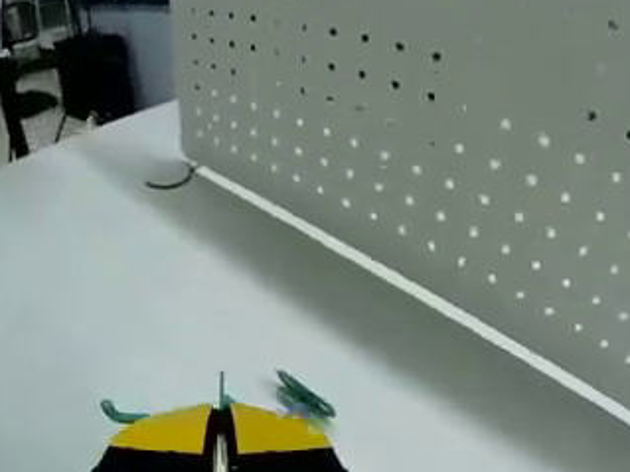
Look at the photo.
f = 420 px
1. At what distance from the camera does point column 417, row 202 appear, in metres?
0.292m
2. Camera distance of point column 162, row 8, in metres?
1.893m
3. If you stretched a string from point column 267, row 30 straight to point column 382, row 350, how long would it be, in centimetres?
25.3cm
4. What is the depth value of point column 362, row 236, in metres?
0.338m
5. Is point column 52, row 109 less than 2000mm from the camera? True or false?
False
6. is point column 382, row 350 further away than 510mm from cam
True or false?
False
